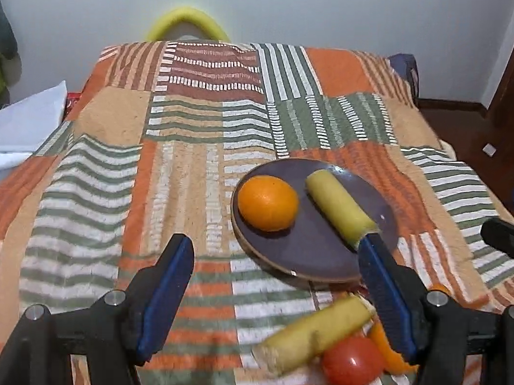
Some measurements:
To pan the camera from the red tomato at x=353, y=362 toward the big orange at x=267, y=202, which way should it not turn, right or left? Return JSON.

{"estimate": "right"}

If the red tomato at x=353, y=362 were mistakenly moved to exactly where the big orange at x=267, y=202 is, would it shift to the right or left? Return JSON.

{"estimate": "left"}

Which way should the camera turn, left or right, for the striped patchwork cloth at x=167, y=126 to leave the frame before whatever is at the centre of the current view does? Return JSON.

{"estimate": "right"}

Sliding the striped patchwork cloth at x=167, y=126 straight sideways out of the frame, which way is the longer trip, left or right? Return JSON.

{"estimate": "right"}

